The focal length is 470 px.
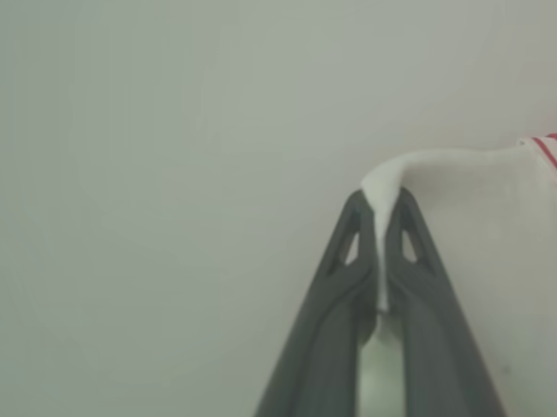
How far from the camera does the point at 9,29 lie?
0.910 ft

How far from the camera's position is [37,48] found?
0.926 feet

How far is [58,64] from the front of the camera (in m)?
0.287

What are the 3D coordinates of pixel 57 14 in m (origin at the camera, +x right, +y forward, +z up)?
(-0.118, 0.277, 0.106)

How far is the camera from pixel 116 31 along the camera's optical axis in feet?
0.925

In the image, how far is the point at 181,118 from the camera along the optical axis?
0.308m

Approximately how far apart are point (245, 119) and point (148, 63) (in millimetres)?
64

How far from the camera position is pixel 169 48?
0.288 meters

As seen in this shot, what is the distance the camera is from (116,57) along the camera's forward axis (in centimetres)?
28.7

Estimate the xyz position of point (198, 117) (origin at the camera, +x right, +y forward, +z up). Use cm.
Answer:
(-4.9, 30.9, 5.8)

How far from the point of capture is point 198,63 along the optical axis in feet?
0.964

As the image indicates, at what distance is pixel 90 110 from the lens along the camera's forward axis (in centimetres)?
29.9

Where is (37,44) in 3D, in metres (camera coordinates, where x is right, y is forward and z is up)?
(-0.128, 0.282, 0.090)
